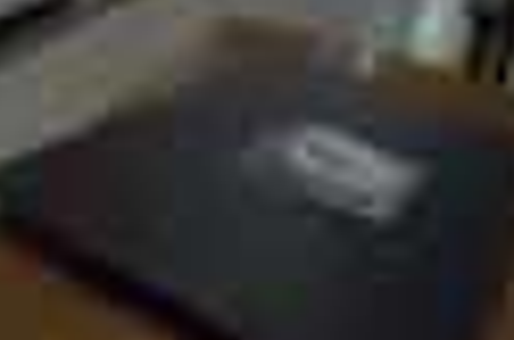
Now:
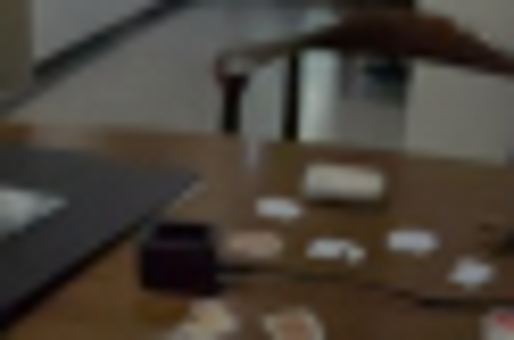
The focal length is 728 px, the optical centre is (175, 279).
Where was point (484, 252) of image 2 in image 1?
out of view
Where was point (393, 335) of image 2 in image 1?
out of view
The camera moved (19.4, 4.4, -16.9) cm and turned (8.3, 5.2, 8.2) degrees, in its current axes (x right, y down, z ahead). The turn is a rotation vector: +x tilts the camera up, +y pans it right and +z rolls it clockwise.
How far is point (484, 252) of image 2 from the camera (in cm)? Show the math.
Same point in image 1: out of view, so can't triangulate
Depth by eye: about 53.5 cm
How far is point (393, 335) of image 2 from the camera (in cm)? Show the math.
Same point in image 1: out of view, so can't triangulate
Depth by eye: about 43.4 cm
